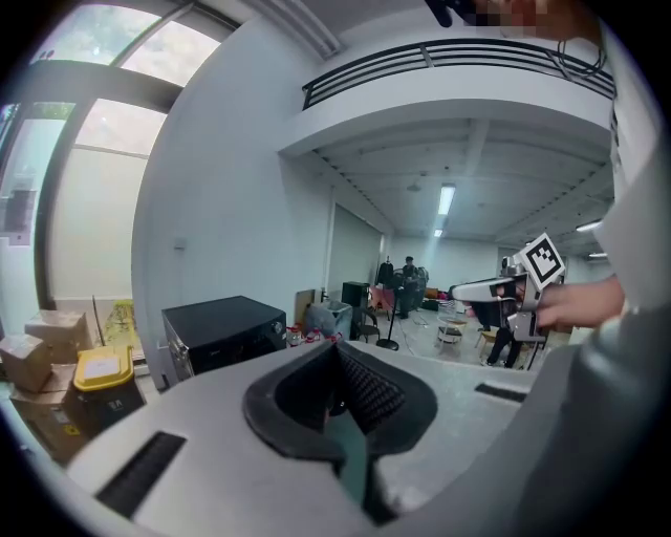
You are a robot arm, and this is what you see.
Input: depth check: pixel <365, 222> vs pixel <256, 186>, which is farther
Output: Pixel <365, 222>.
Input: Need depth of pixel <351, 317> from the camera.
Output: Approximately 2.40 metres.
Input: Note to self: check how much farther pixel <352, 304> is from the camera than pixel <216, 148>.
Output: Approximately 1.90 metres.
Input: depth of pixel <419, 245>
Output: Approximately 5.36 metres.
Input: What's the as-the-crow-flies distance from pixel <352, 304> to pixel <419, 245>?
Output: Approximately 3.99 metres.
